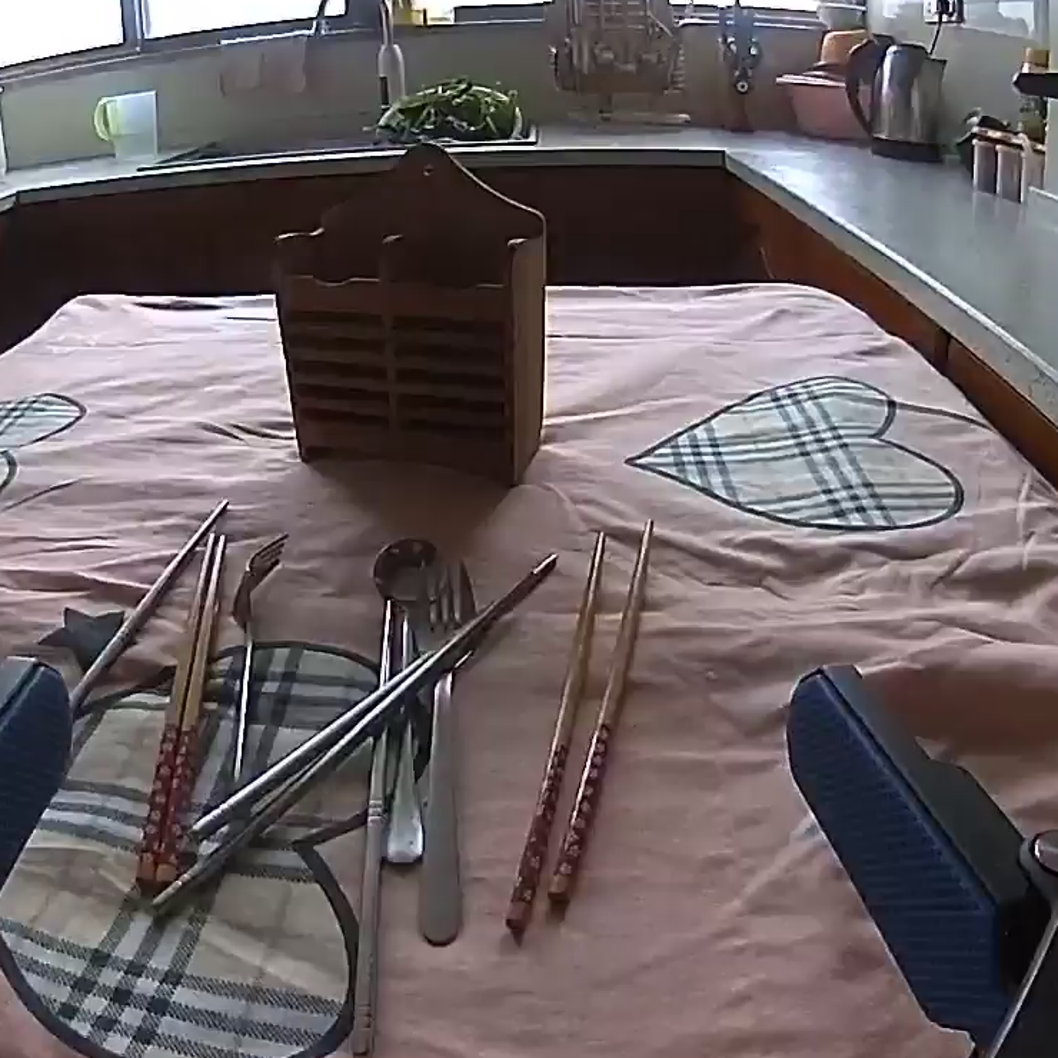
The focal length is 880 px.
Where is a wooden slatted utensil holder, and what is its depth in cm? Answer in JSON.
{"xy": [416, 300], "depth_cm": 48.1}
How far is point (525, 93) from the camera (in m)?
1.994
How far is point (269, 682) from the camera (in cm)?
35.0
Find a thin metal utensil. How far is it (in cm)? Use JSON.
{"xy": [265, 558], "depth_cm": 43.3}
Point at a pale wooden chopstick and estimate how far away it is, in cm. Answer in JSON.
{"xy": [584, 635], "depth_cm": 36.0}
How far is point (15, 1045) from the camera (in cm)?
18.4
